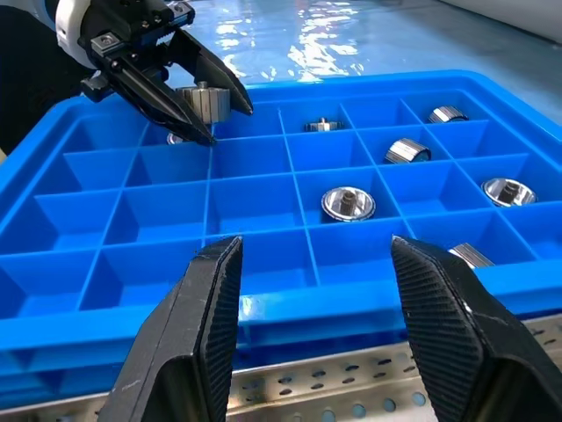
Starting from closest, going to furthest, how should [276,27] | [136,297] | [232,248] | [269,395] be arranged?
[232,248] → [269,395] → [136,297] → [276,27]

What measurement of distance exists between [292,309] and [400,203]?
0.142 meters

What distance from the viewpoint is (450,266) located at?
0.250 ft

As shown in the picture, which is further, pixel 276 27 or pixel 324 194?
pixel 276 27

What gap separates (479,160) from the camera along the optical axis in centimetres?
22.6

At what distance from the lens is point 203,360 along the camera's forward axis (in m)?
0.061

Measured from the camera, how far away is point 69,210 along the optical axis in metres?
0.212

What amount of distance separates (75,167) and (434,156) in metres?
0.257

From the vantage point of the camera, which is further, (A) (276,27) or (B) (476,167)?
(A) (276,27)

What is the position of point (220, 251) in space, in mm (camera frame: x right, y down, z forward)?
(-14, 10, 86)

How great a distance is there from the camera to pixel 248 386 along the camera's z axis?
0.143 meters

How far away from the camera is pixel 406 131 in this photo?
25.6 cm

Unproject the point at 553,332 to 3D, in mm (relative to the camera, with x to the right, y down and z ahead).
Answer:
(125, 55, 154)

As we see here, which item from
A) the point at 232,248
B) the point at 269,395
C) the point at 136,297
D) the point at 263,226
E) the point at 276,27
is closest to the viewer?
the point at 232,248

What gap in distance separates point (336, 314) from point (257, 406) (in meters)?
0.065

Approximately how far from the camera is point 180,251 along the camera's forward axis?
0.181m

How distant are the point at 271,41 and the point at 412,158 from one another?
1.314 feet

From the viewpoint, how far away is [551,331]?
0.153 metres

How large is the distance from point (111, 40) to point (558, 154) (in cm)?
27.6

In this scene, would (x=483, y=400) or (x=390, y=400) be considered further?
(x=390, y=400)

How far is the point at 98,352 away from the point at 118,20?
7.06 inches

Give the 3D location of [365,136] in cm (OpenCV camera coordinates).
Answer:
(6.6, -5.5, 25.5)

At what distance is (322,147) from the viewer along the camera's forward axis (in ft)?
0.844
